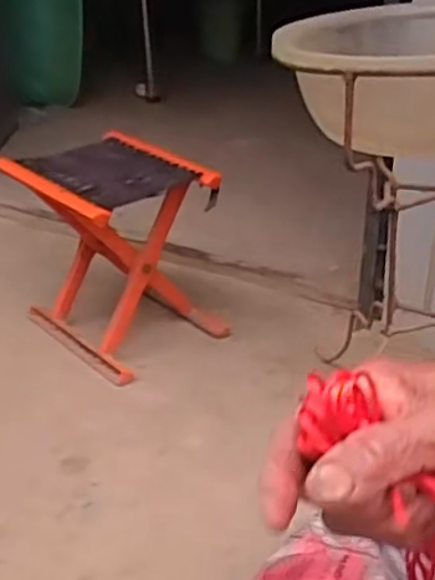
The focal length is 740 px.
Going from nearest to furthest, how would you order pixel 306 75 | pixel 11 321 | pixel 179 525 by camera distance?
pixel 306 75 → pixel 179 525 → pixel 11 321

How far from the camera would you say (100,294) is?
160.8cm

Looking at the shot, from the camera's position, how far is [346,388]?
0.293 metres

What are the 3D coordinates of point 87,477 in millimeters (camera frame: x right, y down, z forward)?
(-194, 283, 1105)

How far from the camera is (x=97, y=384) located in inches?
51.76

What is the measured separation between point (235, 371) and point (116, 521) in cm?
41.8

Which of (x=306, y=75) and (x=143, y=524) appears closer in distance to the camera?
(x=306, y=75)

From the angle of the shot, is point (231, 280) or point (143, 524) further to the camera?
point (231, 280)

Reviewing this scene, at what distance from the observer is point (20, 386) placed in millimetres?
1309

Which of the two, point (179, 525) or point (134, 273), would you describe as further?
point (134, 273)

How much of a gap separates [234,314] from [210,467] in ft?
1.477

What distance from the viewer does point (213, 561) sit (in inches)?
37.04

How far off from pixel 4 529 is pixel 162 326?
0.574 m

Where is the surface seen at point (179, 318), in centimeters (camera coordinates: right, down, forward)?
(-7.3, 6.0, 149.3)

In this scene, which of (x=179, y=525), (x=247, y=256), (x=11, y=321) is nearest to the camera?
(x=179, y=525)

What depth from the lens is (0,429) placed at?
1214 millimetres

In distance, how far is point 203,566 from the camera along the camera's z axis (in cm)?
93.3

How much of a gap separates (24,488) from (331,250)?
0.943 metres

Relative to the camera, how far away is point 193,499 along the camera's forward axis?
3.466ft

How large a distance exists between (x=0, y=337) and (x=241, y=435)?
1.787 feet

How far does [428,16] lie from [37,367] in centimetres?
86.4

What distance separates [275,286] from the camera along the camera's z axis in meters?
1.600

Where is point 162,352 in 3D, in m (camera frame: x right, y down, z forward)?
(-0.102, 0.120, 1.402)
